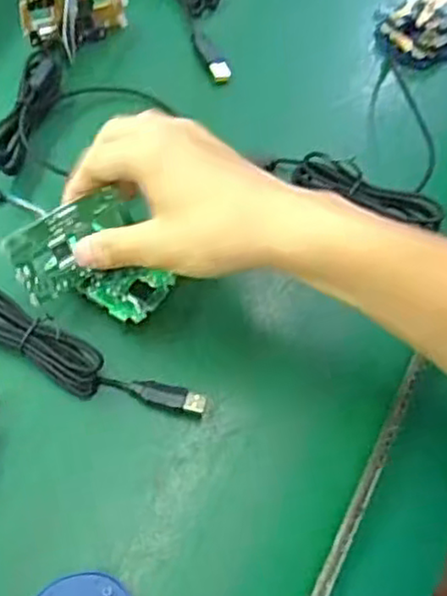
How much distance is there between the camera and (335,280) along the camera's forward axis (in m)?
0.364

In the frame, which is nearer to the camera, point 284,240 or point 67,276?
point 284,240

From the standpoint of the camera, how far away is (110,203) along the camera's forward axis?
1.386 ft

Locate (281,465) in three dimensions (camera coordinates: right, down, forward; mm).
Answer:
(35, 102, 405)

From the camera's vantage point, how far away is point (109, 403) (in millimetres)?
414

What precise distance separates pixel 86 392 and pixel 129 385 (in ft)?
0.088

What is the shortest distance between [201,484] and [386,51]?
0.365m

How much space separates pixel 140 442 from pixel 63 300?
0.333ft

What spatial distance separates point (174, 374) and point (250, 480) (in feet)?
0.265

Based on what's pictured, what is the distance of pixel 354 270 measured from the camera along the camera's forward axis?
0.360 meters

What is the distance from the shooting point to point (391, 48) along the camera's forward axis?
580mm

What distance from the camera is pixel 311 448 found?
41.4 cm

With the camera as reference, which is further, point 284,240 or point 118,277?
point 118,277

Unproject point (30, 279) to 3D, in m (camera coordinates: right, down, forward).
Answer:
(-0.119, -0.010, 0.412)

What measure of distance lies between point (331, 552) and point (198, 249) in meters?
0.187

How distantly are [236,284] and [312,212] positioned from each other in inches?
4.49

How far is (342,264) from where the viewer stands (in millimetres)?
360

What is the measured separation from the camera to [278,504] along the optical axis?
15.45 inches

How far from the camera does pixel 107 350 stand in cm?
41.9

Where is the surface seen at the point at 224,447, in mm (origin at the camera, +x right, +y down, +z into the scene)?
(1, 91, 404)
